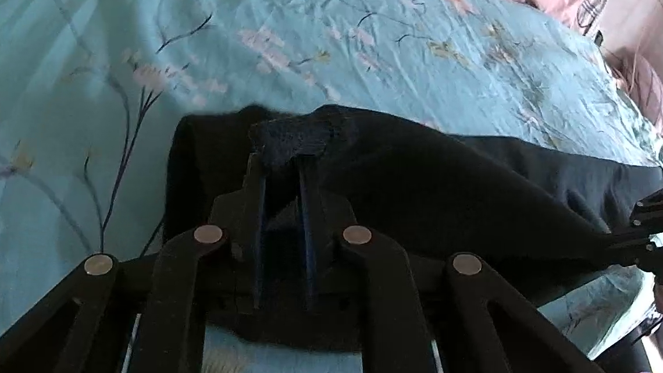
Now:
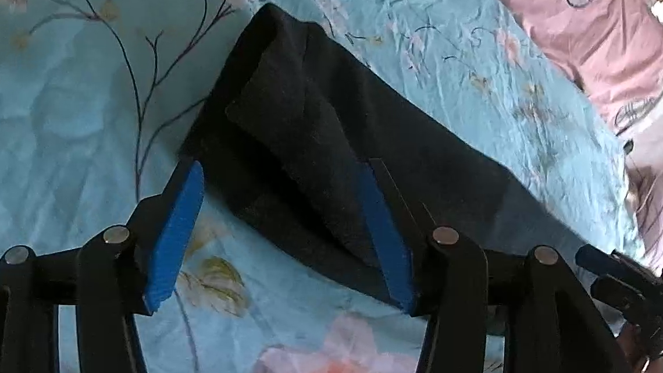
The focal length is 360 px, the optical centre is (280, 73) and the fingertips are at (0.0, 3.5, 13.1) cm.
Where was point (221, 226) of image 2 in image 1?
[241, 358]
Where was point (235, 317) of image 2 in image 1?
out of view
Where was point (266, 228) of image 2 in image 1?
[286, 338]
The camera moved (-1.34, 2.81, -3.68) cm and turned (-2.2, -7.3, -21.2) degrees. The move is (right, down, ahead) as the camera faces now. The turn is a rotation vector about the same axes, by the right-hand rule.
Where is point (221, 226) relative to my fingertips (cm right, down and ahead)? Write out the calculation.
In image 1: (241, 358)
Lens distortion: too large to triangulate
Depth by eye ≈ 15.7 cm
Right of the camera ≈ -2.8 cm
Down from the camera ≈ 7.2 cm
Offset = (right, down, depth) - fingertips = (-2.8, 7.2, 15.7) - (0.0, 3.5, 13.1) = (-2.8, 3.7, 2.6) cm
Is that point where the fingertips would close? no
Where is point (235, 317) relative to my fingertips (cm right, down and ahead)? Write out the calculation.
In image 1: out of view, so can't triangulate
Depth by eye ≈ 13.9 cm
Right of the camera ≈ -2.1 cm
Down from the camera ≈ 11.3 cm
Offset = (right, down, depth) - fingertips = (-2.1, 11.3, 13.9) - (0.0, 3.5, 13.1) = (-2.1, 7.8, 0.8) cm
Is that point where the fingertips would close? no
